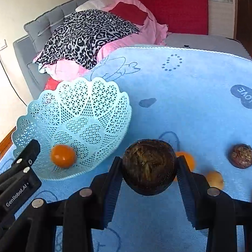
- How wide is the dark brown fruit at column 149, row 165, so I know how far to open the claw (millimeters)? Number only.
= 36
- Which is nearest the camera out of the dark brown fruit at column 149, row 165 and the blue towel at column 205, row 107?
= dark brown fruit
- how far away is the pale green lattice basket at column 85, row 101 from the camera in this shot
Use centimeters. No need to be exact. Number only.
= 32
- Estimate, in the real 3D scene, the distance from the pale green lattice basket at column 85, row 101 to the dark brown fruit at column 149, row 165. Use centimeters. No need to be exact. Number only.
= 26
